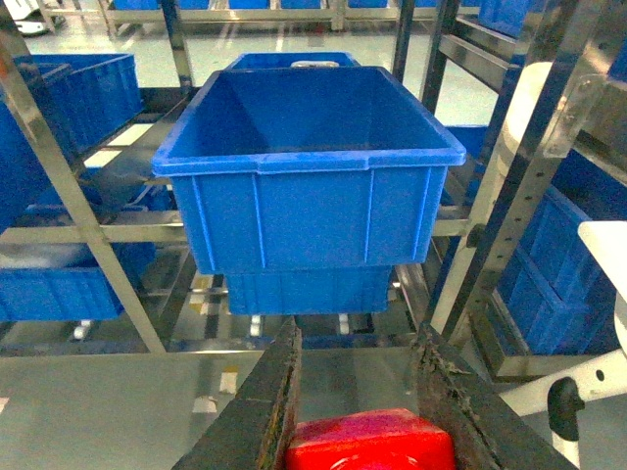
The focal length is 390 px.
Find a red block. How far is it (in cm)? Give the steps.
Position in the image: (369, 443)
Opposite edges: (292, 439), (451, 439)
Apparent size = 451 - 292 = 159 px
True size ≈ 3.2 cm
Depth = focal length * true size / apparent size = 390 * 3.2 / 159 = 7.8 cm
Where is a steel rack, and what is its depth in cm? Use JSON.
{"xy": [83, 215], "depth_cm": 62.6}
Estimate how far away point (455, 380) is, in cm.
7.5
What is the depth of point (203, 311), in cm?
135.7
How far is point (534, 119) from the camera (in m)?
0.600
